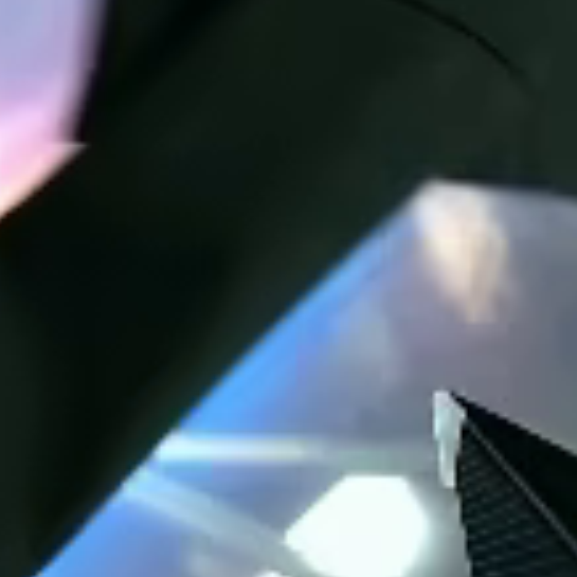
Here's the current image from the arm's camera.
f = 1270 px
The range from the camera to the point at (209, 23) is 32.9 cm.
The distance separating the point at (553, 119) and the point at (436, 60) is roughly 6.1 cm.
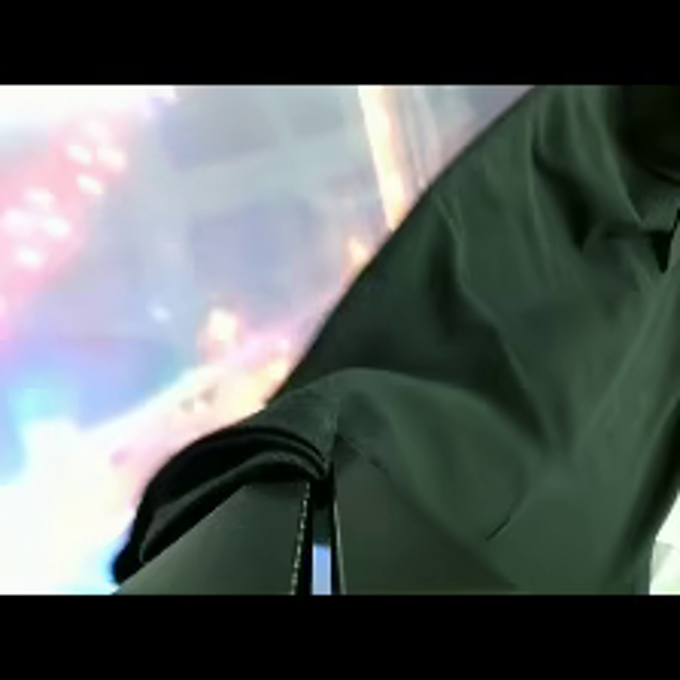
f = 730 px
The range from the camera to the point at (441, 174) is 36.5 cm.
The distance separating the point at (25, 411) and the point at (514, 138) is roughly 29.3 cm.
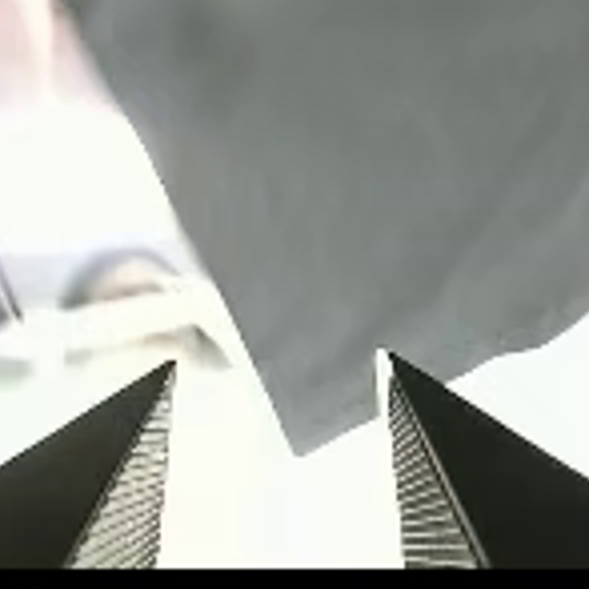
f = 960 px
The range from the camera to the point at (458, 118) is 30.6 cm.
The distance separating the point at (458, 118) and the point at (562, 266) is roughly 11.6 cm.
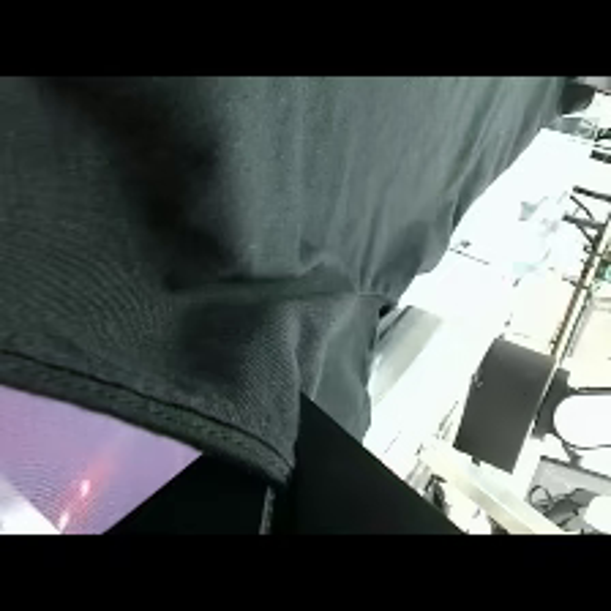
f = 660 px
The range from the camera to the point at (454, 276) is 57.3 cm.
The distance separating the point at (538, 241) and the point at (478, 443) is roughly 29.9 cm.
